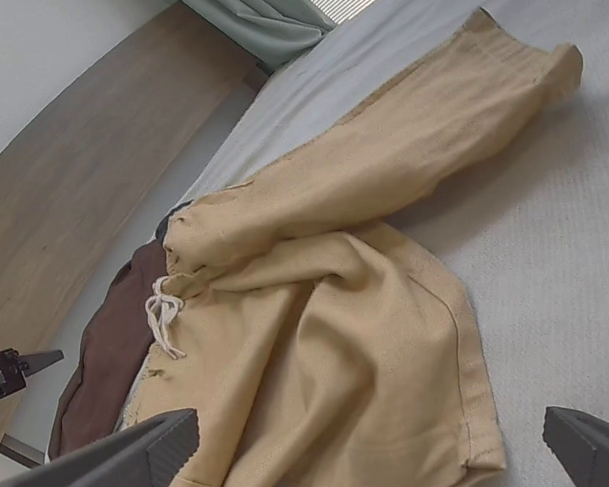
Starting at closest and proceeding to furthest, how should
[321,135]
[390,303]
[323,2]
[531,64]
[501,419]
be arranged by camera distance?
[501,419] < [390,303] < [531,64] < [321,135] < [323,2]

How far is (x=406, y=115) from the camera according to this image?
27.5cm

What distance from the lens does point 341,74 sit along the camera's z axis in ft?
1.953

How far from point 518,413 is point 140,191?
3.621 ft

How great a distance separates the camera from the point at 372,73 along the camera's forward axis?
466mm

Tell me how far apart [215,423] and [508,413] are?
15.3 centimetres

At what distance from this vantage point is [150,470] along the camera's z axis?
7.2 centimetres

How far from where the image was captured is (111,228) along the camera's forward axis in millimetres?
974

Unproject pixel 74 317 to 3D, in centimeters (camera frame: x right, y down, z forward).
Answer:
(-58.2, 18.6, 87.5)

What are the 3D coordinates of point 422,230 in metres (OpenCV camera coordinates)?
(0.065, -0.007, 0.200)

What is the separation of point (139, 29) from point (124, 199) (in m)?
0.615

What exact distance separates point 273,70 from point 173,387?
1304 mm

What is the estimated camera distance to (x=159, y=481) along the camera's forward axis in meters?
0.076

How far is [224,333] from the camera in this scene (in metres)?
0.319

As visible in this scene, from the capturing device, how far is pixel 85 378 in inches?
19.51

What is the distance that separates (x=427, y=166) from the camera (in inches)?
6.75

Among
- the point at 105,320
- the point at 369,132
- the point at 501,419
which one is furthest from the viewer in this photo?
the point at 105,320

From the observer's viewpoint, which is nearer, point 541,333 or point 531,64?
point 541,333

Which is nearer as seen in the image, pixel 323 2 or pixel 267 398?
pixel 267 398

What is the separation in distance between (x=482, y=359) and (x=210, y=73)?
4.465 feet

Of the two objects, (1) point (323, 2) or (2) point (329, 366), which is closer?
(2) point (329, 366)

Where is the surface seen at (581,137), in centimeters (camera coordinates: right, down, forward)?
(13.1, -5.1, 14.3)

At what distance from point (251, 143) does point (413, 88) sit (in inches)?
19.91
